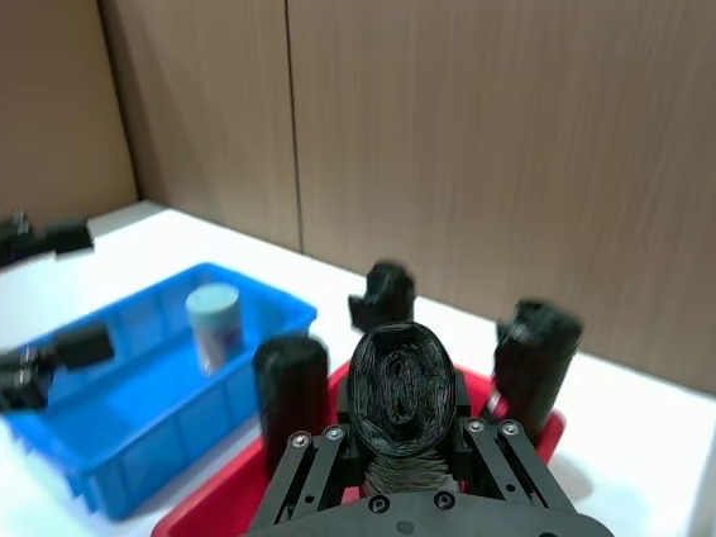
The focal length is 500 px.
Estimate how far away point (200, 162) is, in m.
0.801
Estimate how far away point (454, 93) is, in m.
0.528
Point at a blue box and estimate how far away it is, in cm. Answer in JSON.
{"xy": [134, 445], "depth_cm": 34.9}
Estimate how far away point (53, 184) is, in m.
0.780
